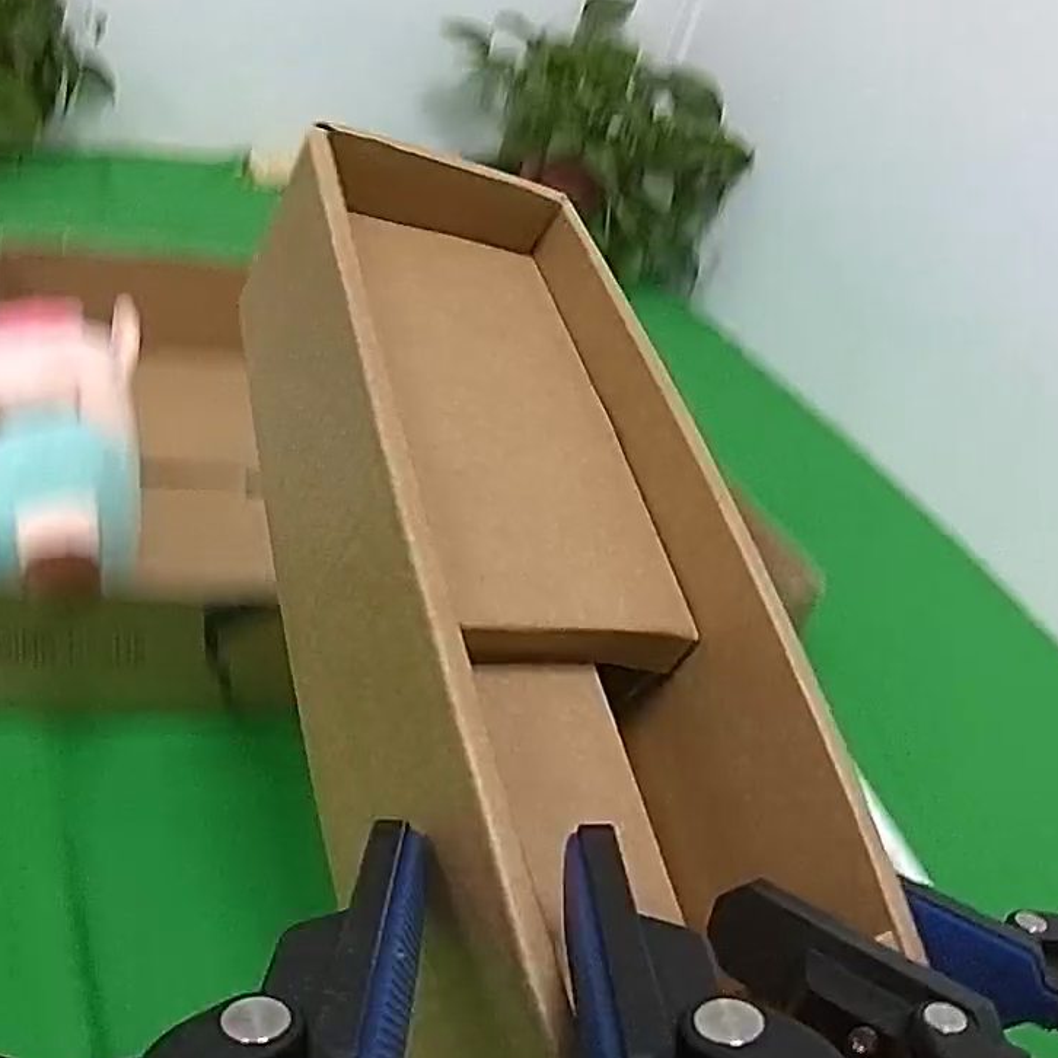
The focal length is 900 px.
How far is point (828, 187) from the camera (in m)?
0.951
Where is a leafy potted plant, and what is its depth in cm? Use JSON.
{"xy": [618, 131], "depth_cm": 105.3}
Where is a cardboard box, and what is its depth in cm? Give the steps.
Position in the image: (538, 631)
Edges: (322, 821), (823, 702)
Size in the image = √((823 − 322)² + (821 − 702)²) = 515 px
True size ≈ 9.9 cm
Distance = focal length × true size ÷ size in the image = 900 × 9.9 ÷ 515 = 17.3 cm
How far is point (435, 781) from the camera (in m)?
0.129
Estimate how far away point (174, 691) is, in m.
0.337
